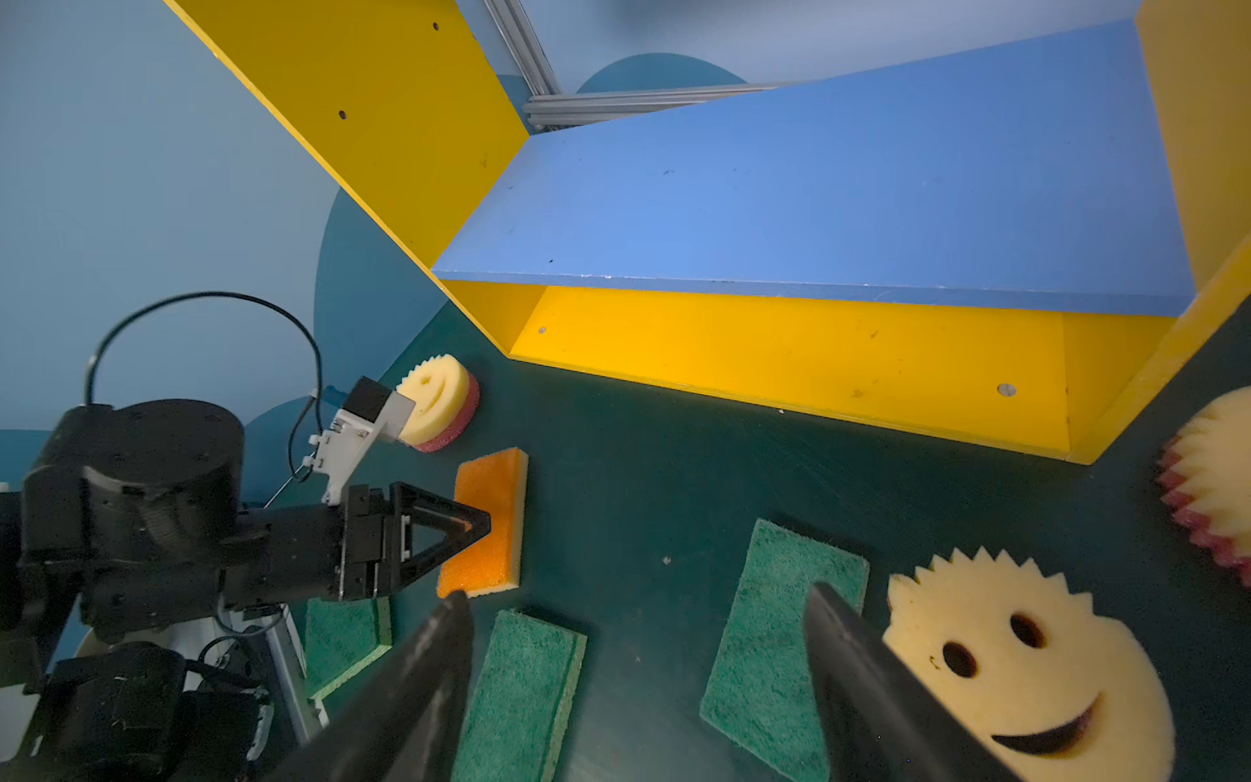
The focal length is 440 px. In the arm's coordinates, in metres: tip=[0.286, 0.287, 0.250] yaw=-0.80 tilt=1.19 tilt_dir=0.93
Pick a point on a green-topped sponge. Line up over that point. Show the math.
Green-topped sponge: pixel (758, 704)
Where the gripper would land: (768, 692)
Offset right in the image ≈ -0.007 m
Offset up in the image ≈ -0.004 m
Image right, in the arm's axes = (cos(yaw), sin(yaw)) = (cos(-0.80), sin(-0.80)) = (0.697, -0.717)
Image up, in the arm's axes = (-sin(yaw), cos(yaw)) = (0.717, 0.697)
Move = offset right * image right + offset up * image up = -0.007 * (0.697, -0.717) + (-0.004) * (0.717, 0.697) = (-0.008, 0.002) m
Target = tip + move = (0.286, 0.287) + (-0.008, 0.002) = (0.278, 0.289) m
Length of the move = sqrt((-0.008)^2 + 0.002^2) = 0.008 m
Lined up to begin with (within 0.02 m)? 0.008 < 0.02, so yes
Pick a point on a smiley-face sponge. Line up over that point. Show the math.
Smiley-face sponge: pixel (1040, 672)
Where the gripper would land: (768, 692)
Offset right in the image ≈ 0.126 m
Offset up in the image ≈ 0.002 m
Image right, in the arm's axes = (cos(yaw), sin(yaw)) = (cos(-0.80), sin(-0.80)) = (0.697, -0.717)
Image up, in the arm's axes = (-sin(yaw), cos(yaw)) = (0.717, 0.697)
Move = offset right * image right + offset up * image up = 0.126 * (0.697, -0.717) + 0.002 * (0.717, 0.697) = (0.089, -0.089) m
Target = tip + move = (0.286, 0.287) + (0.089, -0.089) = (0.375, 0.198) m
Length of the move = sqrt(0.089^2 + (-0.089)^2) = 0.126 m
Lined up to begin with (within 0.02 m)? 0.126 >= 0.02, so no
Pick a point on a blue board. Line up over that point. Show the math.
Blue board: pixel (962, 180)
Where the gripper would land: (768, 692)
Offset right in the image ≈ 0.163 m
Offset up in the image ≈ 0.198 m
Image right, in the arm's axes = (cos(yaw), sin(yaw)) = (cos(-0.80), sin(-0.80)) = (0.697, -0.717)
Image up, in the arm's axes = (-sin(yaw), cos(yaw)) = (0.717, 0.697)
Move = offset right * image right + offset up * image up = 0.163 * (0.697, -0.717) + 0.198 * (0.717, 0.697) = (0.256, 0.021) m
Target = tip + move = (0.286, 0.287) + (0.256, 0.021) = (0.542, 0.308) m
Length of the move = sqrt(0.256^2 + 0.021^2) = 0.257 m
Lined up to begin with (within 0.02 m)? 0.257 >= 0.02, so no
